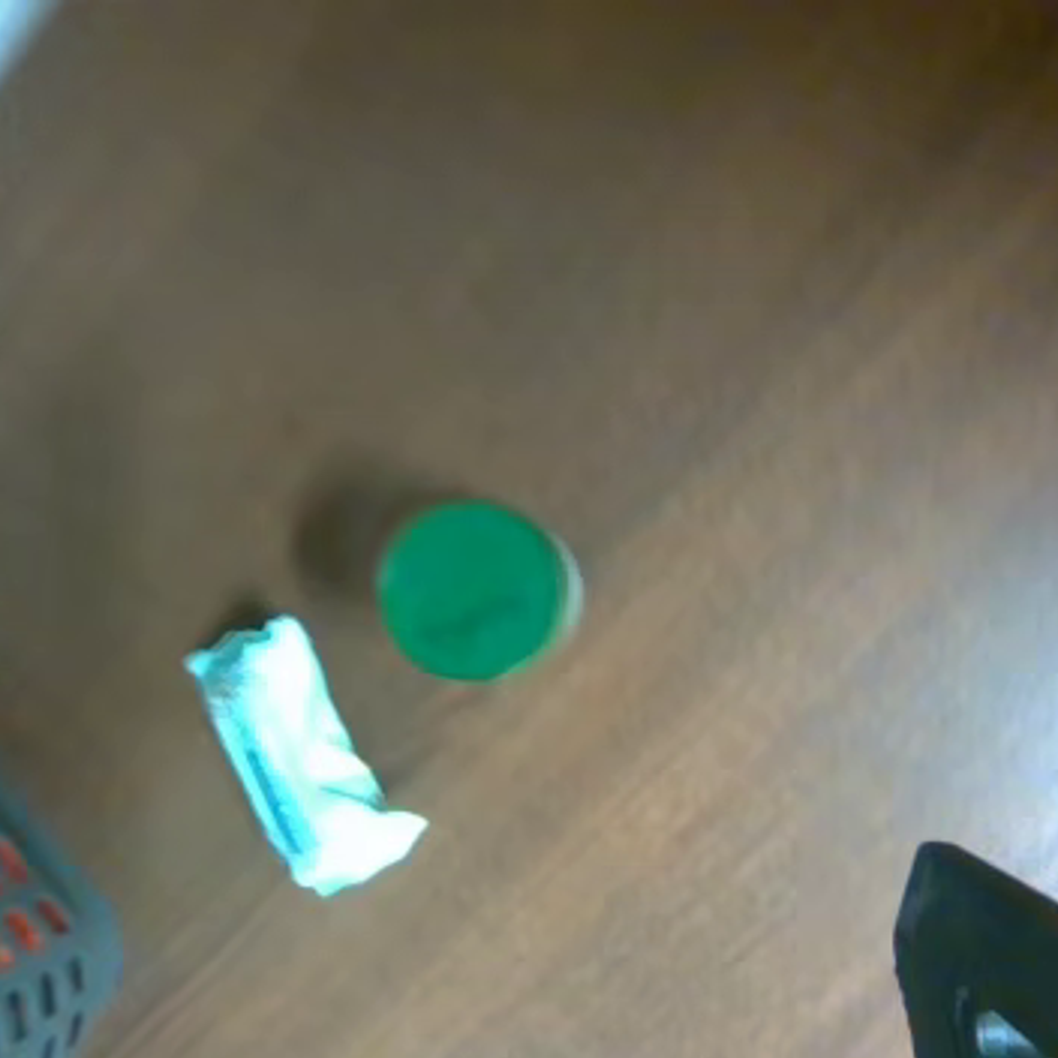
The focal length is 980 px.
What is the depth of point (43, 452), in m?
0.506
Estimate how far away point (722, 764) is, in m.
0.407
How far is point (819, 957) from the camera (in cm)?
39.3
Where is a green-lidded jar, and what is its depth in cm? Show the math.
Location: (482, 590)
Edges: (394, 641), (552, 535)
Apparent span = √((552 − 394)² + (641 − 535)²) = 190 px
Actual span ≈ 6.9 cm
Distance from the camera = focal length × actual span / apparent span = 980 × 6.9 / 190 = 35.6 cm
